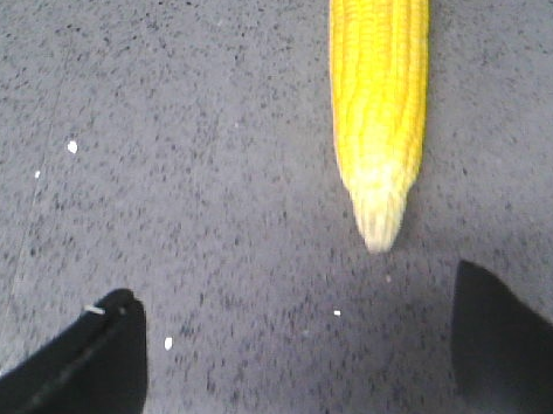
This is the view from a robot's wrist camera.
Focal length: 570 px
What's the left-right, up-down, front-back correction to get the jaws on the whole corn?
(A) right: 0.04 m, down: 0.03 m, forward: 0.17 m (B) right: 0.04 m, up: 0.03 m, forward: 0.17 m (C) left: 0.04 m, up: 0.03 m, forward: 0.17 m (D) left: 0.04 m, down: 0.03 m, forward: 0.17 m

(B)

